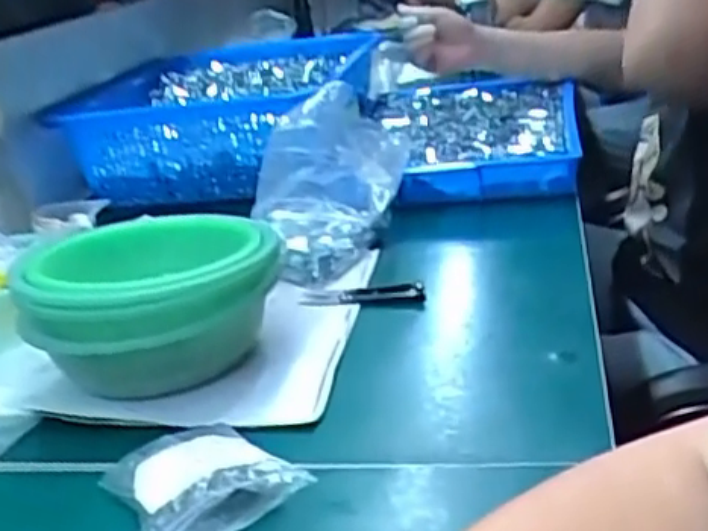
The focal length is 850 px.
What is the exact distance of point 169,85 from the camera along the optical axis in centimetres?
119.2

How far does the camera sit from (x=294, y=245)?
767 millimetres

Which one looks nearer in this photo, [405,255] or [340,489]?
[340,489]

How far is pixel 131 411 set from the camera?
0.57 m

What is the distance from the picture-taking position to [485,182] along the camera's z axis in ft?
2.83

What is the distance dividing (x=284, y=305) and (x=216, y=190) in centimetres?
29.4

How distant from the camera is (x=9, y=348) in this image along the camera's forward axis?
0.65 m

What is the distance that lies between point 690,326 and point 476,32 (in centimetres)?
44.4

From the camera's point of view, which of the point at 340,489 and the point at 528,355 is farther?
the point at 528,355

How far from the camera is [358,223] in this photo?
76.8cm

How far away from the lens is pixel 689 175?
2.760 ft

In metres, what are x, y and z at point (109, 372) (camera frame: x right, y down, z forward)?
(-0.166, 0.073, 0.573)

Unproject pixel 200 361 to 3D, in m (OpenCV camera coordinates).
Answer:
(-0.104, 0.066, 0.576)

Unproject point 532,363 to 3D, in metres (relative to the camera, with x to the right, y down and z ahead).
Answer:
(0.120, 0.066, 0.572)

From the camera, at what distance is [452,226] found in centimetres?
83.7

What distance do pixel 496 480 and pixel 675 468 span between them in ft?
0.44

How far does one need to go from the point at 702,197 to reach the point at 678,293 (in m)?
0.11

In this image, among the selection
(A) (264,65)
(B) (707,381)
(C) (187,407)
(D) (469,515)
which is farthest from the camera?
(A) (264,65)

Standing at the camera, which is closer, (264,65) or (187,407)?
(187,407)

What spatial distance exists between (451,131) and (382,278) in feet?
1.19

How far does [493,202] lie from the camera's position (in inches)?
33.74

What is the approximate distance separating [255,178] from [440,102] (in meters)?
0.31

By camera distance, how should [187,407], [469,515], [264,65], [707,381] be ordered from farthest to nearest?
[264,65] → [707,381] → [187,407] → [469,515]
